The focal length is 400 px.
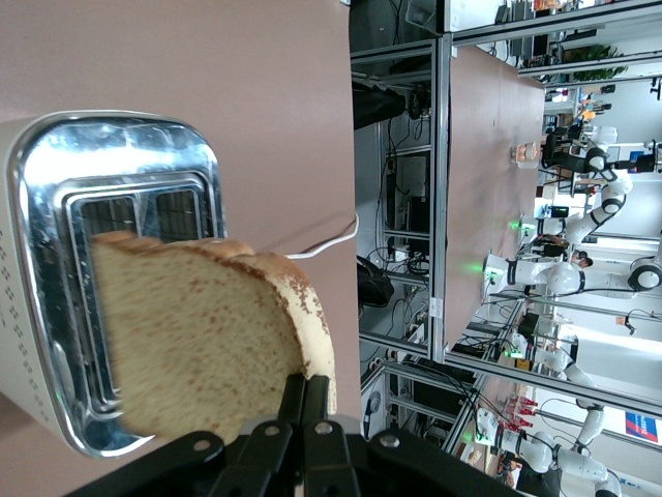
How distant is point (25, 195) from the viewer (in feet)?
0.750

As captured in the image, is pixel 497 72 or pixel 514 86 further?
pixel 514 86

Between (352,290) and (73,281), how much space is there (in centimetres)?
68.6

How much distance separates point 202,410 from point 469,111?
1569 millimetres

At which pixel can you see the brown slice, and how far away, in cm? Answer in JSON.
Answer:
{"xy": [196, 342], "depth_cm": 18.2}

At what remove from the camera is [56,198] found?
0.790ft

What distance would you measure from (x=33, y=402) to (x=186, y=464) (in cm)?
26.7

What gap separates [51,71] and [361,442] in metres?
0.449

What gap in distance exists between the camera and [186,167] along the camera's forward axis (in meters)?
0.312

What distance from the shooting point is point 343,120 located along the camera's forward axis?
808 mm

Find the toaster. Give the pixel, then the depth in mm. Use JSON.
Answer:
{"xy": [63, 165], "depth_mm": 242}

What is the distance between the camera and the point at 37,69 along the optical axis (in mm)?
374

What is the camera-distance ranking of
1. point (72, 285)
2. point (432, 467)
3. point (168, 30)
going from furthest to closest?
point (168, 30)
point (72, 285)
point (432, 467)

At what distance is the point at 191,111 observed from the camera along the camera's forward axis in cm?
51.7

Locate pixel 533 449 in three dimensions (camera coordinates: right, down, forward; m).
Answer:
(1.071, 1.070, 2.125)

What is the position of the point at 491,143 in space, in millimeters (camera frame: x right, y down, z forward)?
(736, -496, 1851)

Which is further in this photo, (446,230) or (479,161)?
(479,161)

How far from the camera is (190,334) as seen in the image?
18.3cm

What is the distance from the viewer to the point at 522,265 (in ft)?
6.426
